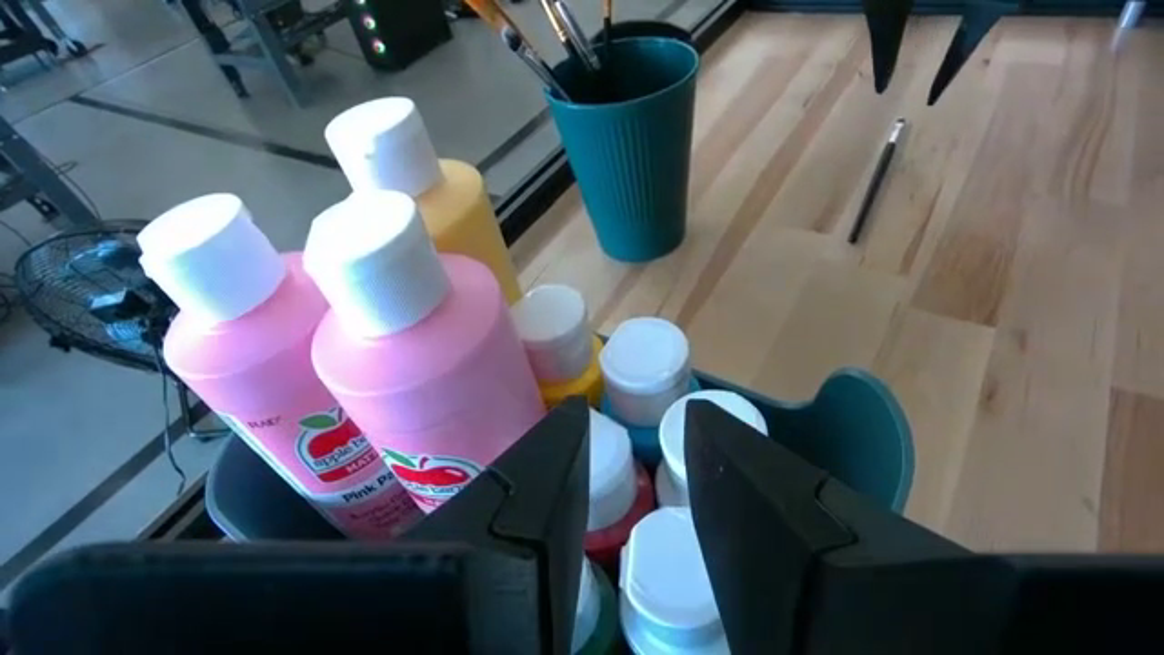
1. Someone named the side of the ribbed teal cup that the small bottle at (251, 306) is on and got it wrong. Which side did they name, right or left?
right
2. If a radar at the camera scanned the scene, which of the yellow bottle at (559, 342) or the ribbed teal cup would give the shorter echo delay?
the yellow bottle
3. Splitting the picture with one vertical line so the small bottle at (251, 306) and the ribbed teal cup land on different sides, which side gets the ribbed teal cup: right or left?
right
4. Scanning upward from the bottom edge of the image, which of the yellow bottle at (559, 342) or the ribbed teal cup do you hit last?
the ribbed teal cup
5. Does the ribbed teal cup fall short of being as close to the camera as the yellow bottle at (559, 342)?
yes
